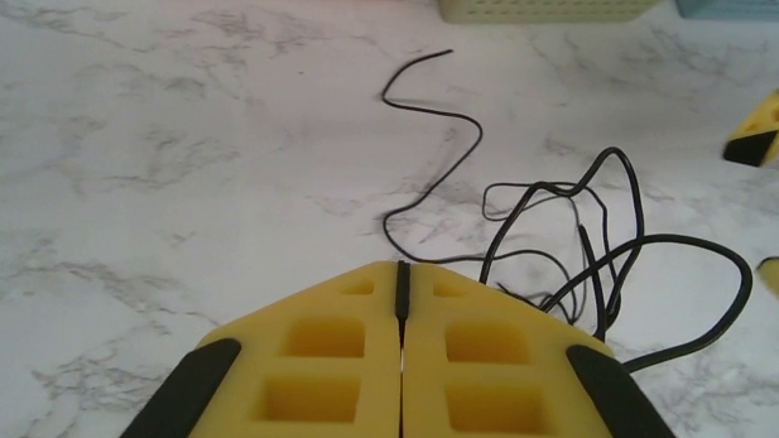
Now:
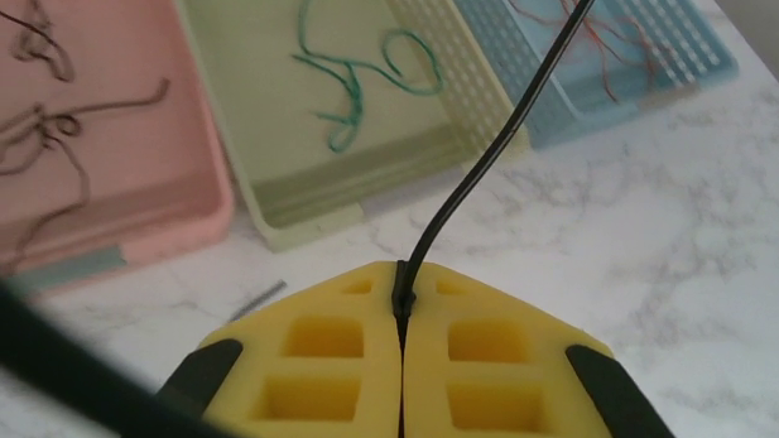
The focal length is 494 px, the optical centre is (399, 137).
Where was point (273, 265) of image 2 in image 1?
[444, 33]
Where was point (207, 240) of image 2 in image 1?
out of view
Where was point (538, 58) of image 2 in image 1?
out of view
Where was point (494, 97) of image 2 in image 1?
out of view
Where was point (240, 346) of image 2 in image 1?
on the gripper
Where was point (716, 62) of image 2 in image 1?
out of view
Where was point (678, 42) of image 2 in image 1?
out of view
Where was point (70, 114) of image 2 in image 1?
out of view
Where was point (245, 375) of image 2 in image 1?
on the gripper
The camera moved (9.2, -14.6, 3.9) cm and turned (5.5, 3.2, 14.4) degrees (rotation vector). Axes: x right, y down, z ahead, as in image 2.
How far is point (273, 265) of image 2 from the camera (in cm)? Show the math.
In image 1: (444, 33)
Lens distortion: small
Corrected for the turn = (444, 33) rotated by (-5.5, -3.2, -14.4) degrees = (395, 77)
Shift in y = 77 - 265 = -188 px
Pixels from centre = 77 - 137 = -60 px
Depth = (focal length × move down - pixels from centre × move ahead) / shift = (494 × (-14.6) - (-60) × 3.9) / (-188) = (-7212.4 - (-234)) / (-188) = -6978.4 / (-188) = 37.1 cm
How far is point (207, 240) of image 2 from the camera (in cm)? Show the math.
In image 1: out of view, so can't triangulate
Estimated depth ≈ 34.3 cm
